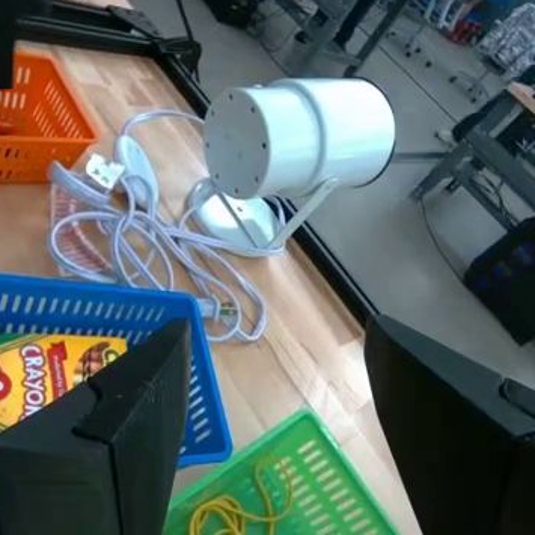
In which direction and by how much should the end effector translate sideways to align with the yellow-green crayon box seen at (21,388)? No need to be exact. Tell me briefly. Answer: 13 cm to the left, roughly.
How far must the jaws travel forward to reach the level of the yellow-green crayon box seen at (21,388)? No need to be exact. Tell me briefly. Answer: 12 cm along the approach axis.
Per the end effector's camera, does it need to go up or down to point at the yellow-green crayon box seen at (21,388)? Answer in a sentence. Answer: The answer is down.
